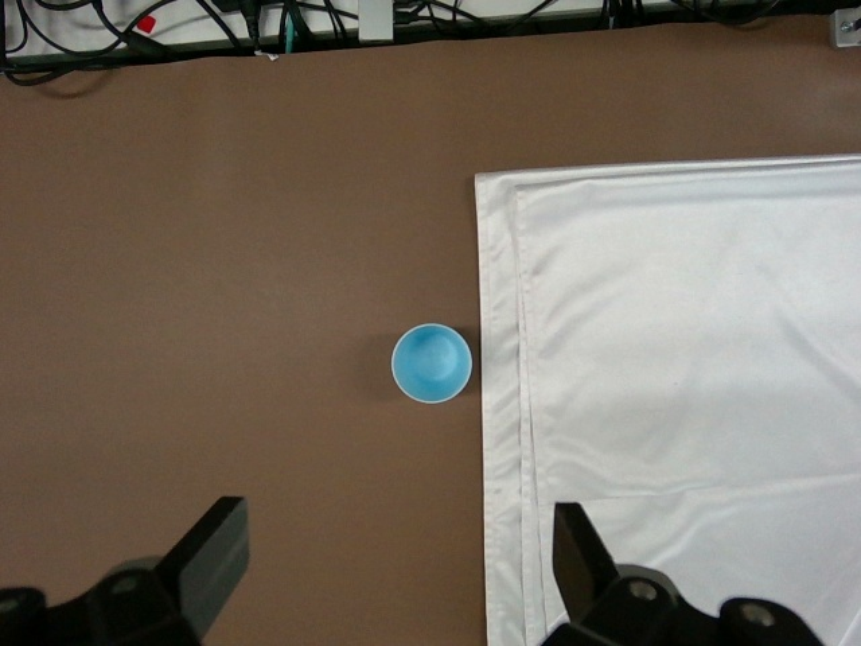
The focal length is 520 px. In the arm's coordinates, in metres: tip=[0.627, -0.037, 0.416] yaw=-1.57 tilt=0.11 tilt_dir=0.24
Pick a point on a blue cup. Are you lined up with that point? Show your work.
Blue cup: at (432, 360)
Going straight down, the gripper lands at: (435, 400)
Gap right in the picture ≈ -0.004 m
Gap up in the picture ≈ 0.037 m
Picture right, in the arm's axes = (cos(yaw), sin(yaw)) = (cos(-1.57), sin(-1.57)) = (0.001, -1.000)
Picture up, in the arm's axes = (-sin(yaw), cos(yaw)) = (1.000, 0.001)
Move = gap right × picture right + gap up × picture up = -0.004 × (0.001, -1.000) + 0.037 × (1.000, 0.001) = (0.037, 0.004) m
New position = tip + move = (0.627, -0.037) + (0.037, 0.004) = (0.664, -0.033) m
Distance to move = √(0.037² + 0.004²) = 0.037 m
Lined up (within 0.02 m)? 0.037 ≥ 0.02, so no
